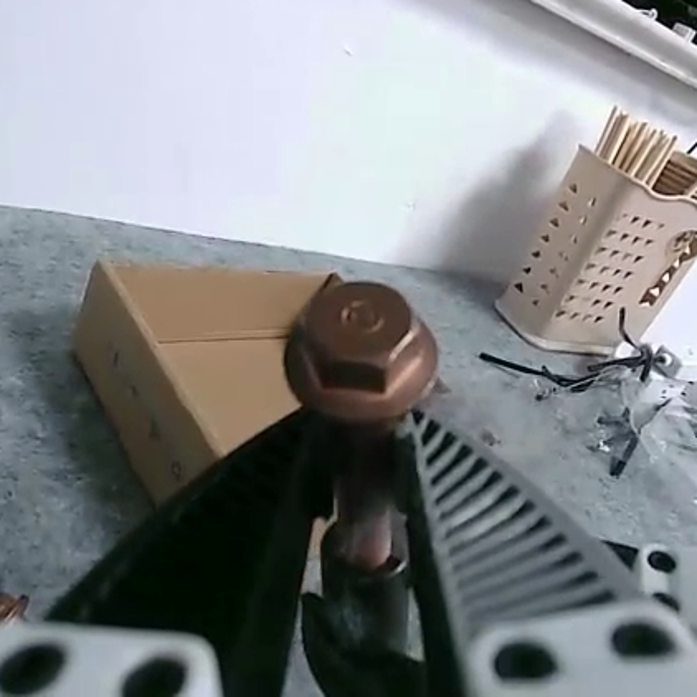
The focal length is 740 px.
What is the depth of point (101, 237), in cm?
46.0
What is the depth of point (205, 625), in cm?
8.2
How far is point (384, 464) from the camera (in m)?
0.122
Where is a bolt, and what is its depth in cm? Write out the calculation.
Location: (359, 352)
Edges: (339, 420), (387, 286)
Apparent size = √((387 − 339)² + (420 − 286)²) = 142 px
Real size ≈ 2.2 cm
Distance = focal length × real size ÷ apparent size = 740 × 2.2 ÷ 142 = 11.5 cm
